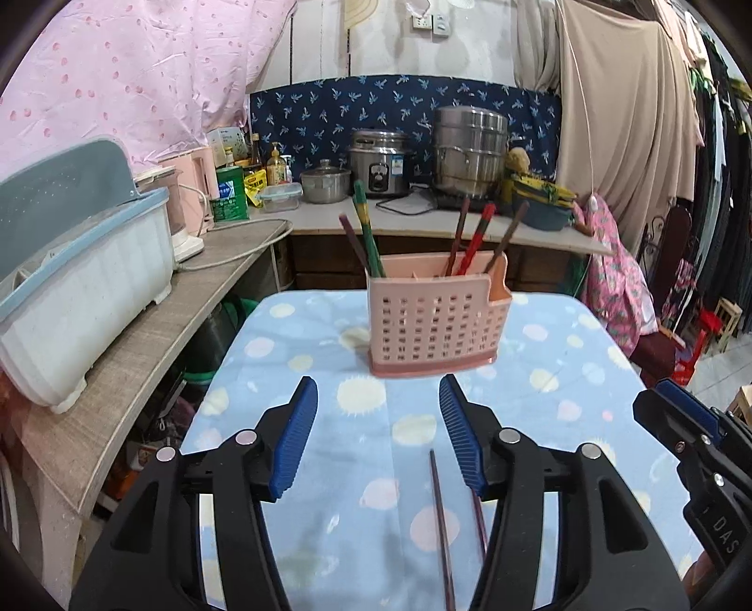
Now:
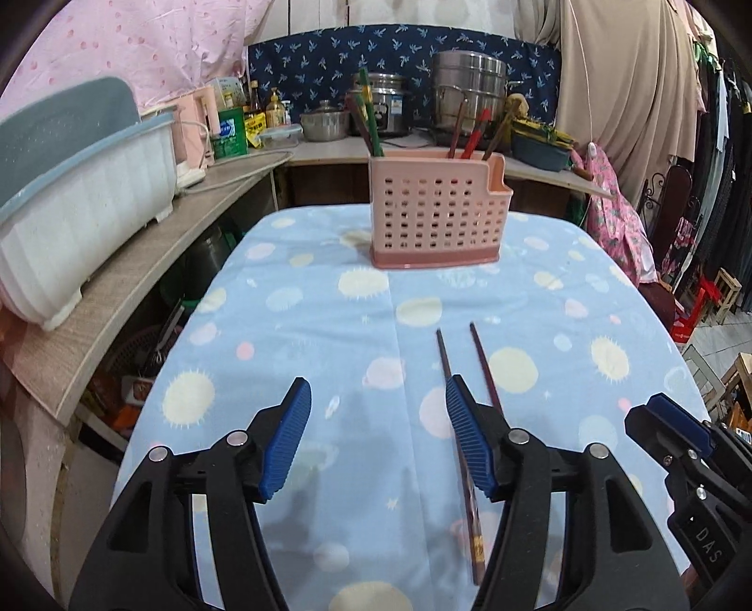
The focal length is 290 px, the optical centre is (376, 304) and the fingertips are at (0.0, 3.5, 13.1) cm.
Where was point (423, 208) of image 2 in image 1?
[421, 324]
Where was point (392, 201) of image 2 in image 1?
[389, 319]
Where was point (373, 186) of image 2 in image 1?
[371, 304]
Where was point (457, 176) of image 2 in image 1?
[456, 293]
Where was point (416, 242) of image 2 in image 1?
[413, 354]
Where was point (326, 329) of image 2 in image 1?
[326, 447]
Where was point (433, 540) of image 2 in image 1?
out of view
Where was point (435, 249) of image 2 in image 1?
[433, 359]
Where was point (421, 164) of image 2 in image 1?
[420, 285]
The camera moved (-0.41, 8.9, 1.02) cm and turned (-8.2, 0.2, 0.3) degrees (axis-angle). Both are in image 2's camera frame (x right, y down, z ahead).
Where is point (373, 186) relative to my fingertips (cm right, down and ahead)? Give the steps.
Match in image 1: (371, 304)
Lens distortion: too large to triangulate
Depth by eye ≈ 31.1 cm
Right of the camera ≈ -0.4 cm
Down from the camera ≈ -13.4 cm
From the fingertips = (right, down, depth) − fingertips = (-0.4, -13.4, 31.1) − (0.0, 3.5, 13.1) = (-0.4, -16.9, 18.0) cm
Is that point where the fingertips would close? no
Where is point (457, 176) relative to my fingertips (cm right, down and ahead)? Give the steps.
Match in image 1: (456, 293)
Lens distortion: too large to triangulate
Depth by eye ≈ 30.0 cm
Right of the camera ≈ 9.2 cm
Down from the camera ≈ -14.6 cm
From the fingertips = (right, down, depth) − fingertips = (9.2, -14.6, 30.0) − (0.0, 3.5, 13.1) = (9.2, -18.1, 16.9) cm
Is that point where the fingertips would close? no
